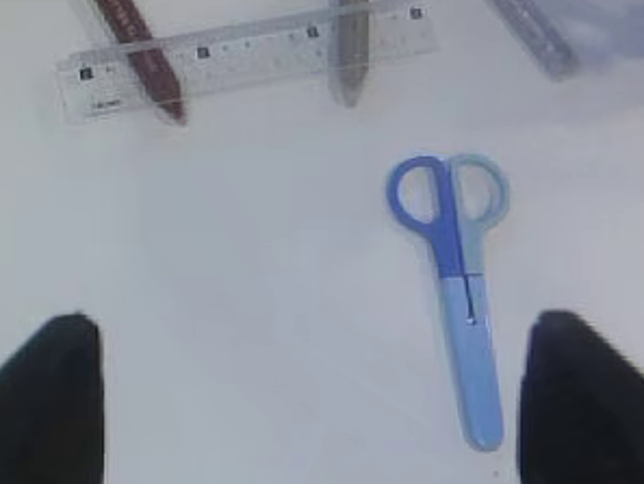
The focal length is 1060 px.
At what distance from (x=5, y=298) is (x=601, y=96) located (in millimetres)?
278

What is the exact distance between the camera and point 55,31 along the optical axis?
45.3cm

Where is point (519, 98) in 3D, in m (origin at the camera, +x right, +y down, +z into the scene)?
(0.090, -0.065, 0.485)

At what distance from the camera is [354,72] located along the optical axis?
18.49 inches

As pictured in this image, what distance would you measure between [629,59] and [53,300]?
0.285m

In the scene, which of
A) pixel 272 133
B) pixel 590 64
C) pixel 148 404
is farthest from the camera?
pixel 590 64

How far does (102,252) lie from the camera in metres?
0.429

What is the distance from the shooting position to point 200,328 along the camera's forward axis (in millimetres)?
428

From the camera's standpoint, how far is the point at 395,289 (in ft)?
1.470

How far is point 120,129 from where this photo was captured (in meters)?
0.446

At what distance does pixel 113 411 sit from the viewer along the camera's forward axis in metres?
0.413

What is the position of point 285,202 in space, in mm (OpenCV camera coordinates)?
(-16, -16, 450)

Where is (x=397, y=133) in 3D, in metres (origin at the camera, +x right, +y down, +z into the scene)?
(0.034, -0.048, 0.469)

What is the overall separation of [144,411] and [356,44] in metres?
0.181

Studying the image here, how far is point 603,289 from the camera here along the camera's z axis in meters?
0.466

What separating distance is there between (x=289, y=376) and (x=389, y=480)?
5.4 centimetres

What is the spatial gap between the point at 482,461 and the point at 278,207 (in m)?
0.128

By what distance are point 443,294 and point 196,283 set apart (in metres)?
0.102

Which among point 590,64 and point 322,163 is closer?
point 322,163

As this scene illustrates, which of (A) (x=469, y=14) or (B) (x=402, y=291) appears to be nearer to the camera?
(B) (x=402, y=291)

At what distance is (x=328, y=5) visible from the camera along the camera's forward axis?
1.583 ft

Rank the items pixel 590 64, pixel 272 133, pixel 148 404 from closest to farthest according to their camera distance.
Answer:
pixel 148 404 → pixel 272 133 → pixel 590 64
